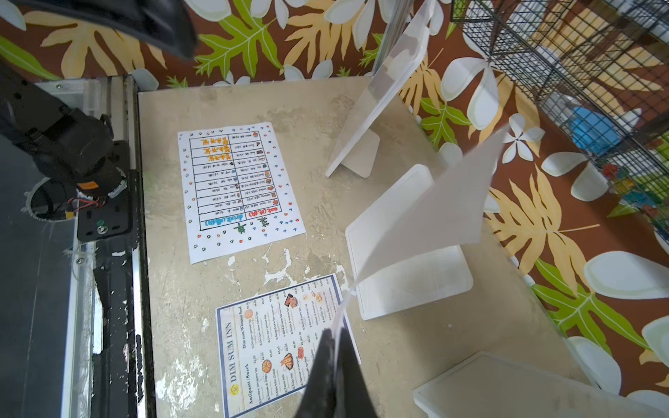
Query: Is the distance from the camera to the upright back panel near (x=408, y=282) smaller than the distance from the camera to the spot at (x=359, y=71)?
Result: yes
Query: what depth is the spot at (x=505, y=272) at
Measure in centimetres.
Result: around 53.3 centimetres
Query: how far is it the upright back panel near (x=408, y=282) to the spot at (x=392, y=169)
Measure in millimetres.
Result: around 338 millimetres
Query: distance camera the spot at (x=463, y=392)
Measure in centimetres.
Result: around 35.2 centimetres
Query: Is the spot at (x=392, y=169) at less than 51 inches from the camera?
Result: yes
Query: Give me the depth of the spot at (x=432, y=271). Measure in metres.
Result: around 0.298 metres
